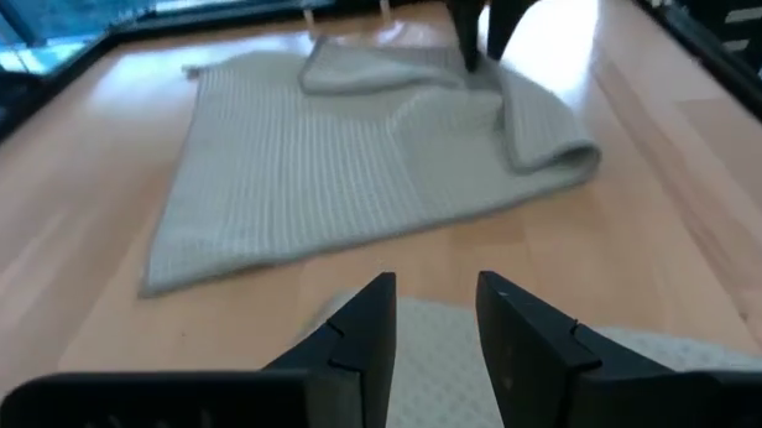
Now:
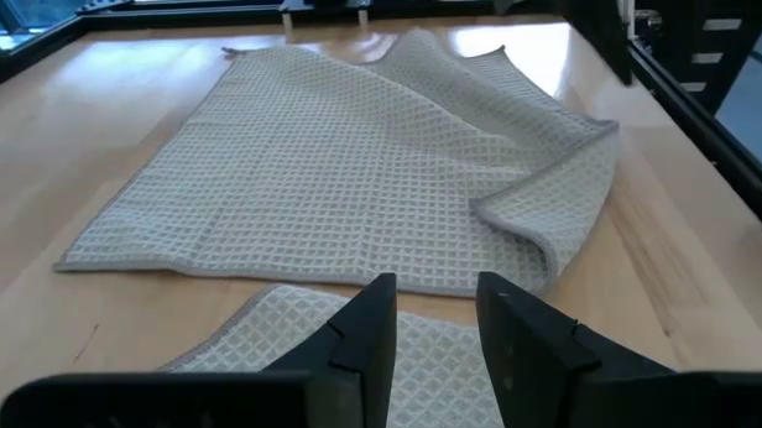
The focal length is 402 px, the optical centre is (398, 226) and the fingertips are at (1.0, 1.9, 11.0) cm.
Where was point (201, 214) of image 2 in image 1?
[255, 214]
